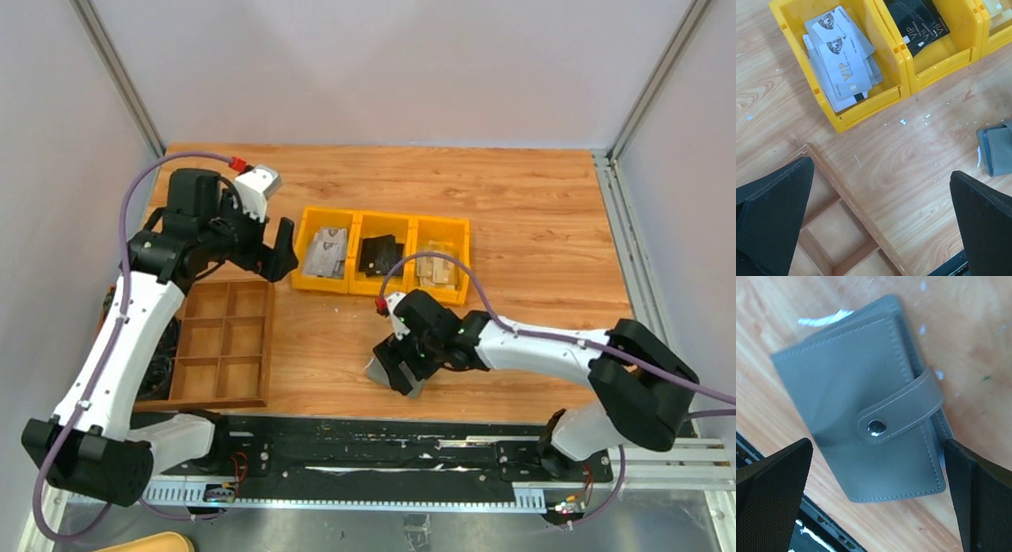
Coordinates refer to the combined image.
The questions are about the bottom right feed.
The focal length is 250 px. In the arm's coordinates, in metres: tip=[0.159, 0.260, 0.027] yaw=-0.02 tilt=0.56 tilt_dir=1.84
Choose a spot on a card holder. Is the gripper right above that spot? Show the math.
Card holder: pixel (836, 391)
Where the gripper would land: (877, 444)
Offset right in the picture ~ -0.020 m
Offset up in the picture ~ 0.036 m
Picture right, in the arm's axes = (cos(yaw), sin(yaw)) = (cos(-0.02), sin(-0.02)) = (1.000, -0.020)
Picture up, in the arm's axes = (-sin(yaw), cos(yaw)) = (0.020, 1.000)
Move = offset right * picture right + offset up * picture up = -0.020 * (1.000, -0.020) + 0.036 * (0.020, 1.000) = (-0.019, 0.036) m
Goal = tip + move = (0.159, 0.260) + (-0.019, 0.036) = (0.140, 0.296) m
Length of the move = sqrt((-0.019)**2 + 0.036**2) = 0.041 m
Lined up (within 0.02 m)? 0.041 >= 0.02, so no
